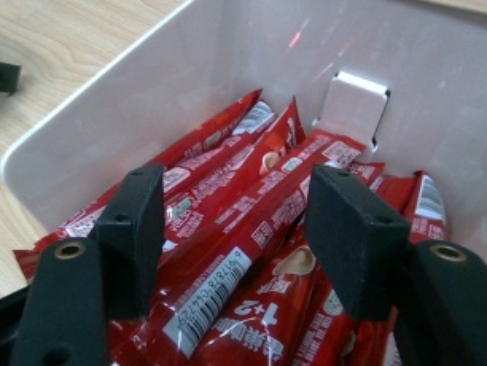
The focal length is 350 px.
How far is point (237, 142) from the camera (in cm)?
16.9
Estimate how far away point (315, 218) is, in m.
0.09
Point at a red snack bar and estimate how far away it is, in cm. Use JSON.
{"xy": [247, 339], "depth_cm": 9.0}
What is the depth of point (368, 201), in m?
0.07
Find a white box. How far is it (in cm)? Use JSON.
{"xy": [271, 37], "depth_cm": 16.5}
